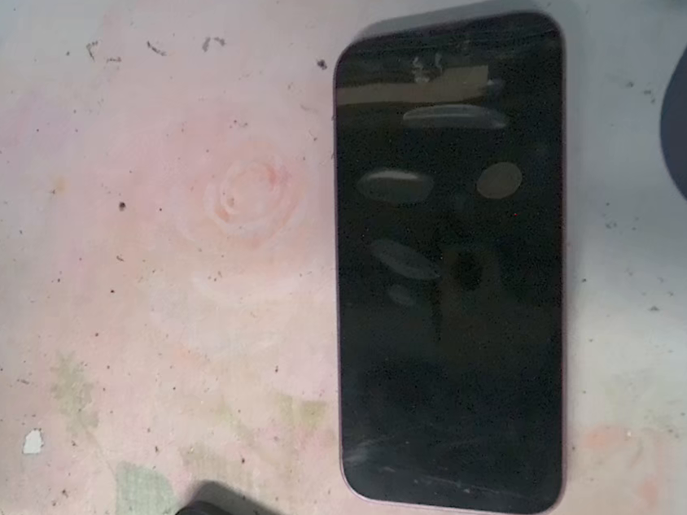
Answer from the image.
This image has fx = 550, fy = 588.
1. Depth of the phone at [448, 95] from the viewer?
The phone at [448, 95] has a depth from the camera of 17.6 cm.
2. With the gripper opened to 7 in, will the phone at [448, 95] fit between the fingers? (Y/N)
Y
